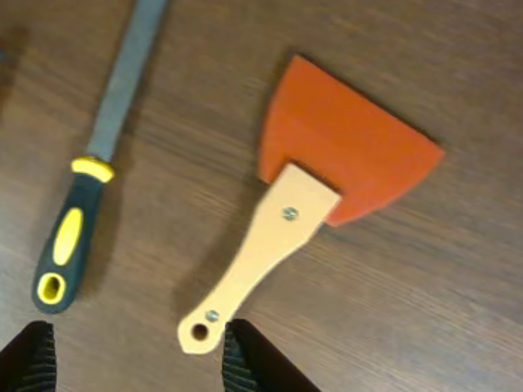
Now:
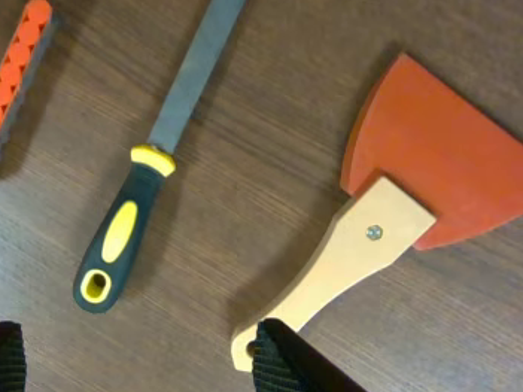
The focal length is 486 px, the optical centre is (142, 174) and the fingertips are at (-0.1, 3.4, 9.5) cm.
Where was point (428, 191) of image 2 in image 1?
[331, 173]
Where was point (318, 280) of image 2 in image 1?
[247, 263]
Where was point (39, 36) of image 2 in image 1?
out of view
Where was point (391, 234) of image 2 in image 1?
[305, 214]
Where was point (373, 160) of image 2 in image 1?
[281, 150]
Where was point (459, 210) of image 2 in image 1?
[359, 187]
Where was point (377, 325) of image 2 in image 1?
[307, 300]
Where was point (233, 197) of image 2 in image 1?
[167, 196]
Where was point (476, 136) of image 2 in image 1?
[366, 121]
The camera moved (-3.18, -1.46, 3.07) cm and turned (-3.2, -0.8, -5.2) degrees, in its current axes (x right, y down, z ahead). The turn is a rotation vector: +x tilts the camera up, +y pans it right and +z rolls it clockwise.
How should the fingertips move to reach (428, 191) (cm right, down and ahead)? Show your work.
In image 1: (331, 173)
Lens distortion: small
With the camera's turn undone = (331, 173) rotated by (3.2, 0.8, 5.2) degrees = (340, 163)
Shift in x = 340 − 428 = -88 px
Pixels from centre = 340 − 142 = 198 px
Depth = (focal length × move right − pixels from centre × move ahead) ÷ shift = (486 × (-3.18) − 198 × 3.07) ÷ (-88) = (-1545.48 − 607.86) ÷ (-88) = -2153.34 ÷ (-88) = 24.5 cm
Right of the camera ≈ 14.6 cm
Down from the camera ≈ 0.9 cm
Offset = (right, down, depth) − fingertips = (14.6, 0.9, 24.5) − (-0.1, 3.4, 9.5) = (14.7, -2.5, 15.0) cm
Between the fingers? no
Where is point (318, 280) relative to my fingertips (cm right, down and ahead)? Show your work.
In image 1: (247, 263)
Lens distortion: small
With the camera's turn undone = (247, 263) rotated by (3.2, 0.8, 5.2) degrees = (246, 245)
Shift in x = 246 − 318 = -72 px
Pixels from centre = 246 − 142 = 104 px
Depth = (focal length × move right − pixels from centre × move ahead) ÷ shift = (486 × (-3.18) − 104 × 3.07) ÷ (-72) = (-1545.48 − 319.28) ÷ (-72) = -1864.76 ÷ (-72) = 25.9 cm
Right of the camera = (x − centre x) × depth ÷ focal length = (318 − 142) × 25.9 ÷ 486 = 9.4 cm
Down from the camera = (y − centre y) × depth ÷ focal length = (280 − 174) × 25.9 ÷ 486 = 5.6 cm
Offset = (right, down, depth) − fingertips = (9.4, 5.6, 25.9) − (-0.1, 3.4, 9.5) = (9.5, 2.2, 16.4) cm
Between the fingers? no
